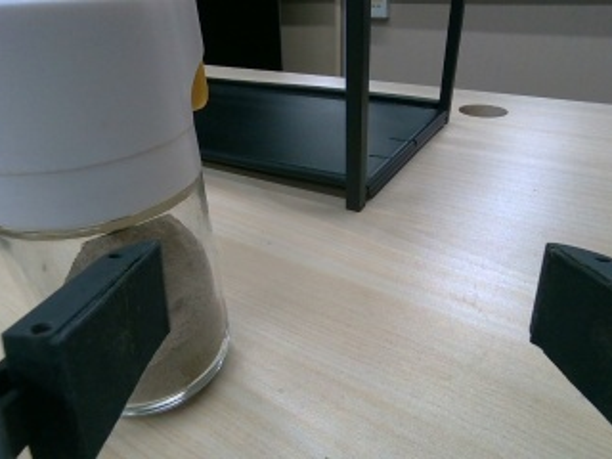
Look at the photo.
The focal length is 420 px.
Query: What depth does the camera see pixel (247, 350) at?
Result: around 0.181 m
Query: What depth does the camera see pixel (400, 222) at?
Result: around 0.261 m
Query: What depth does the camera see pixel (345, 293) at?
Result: around 0.207 m
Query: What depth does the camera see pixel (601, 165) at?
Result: around 0.324 m
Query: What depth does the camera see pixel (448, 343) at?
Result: around 0.178 m
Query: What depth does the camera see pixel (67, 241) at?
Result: around 0.116 m
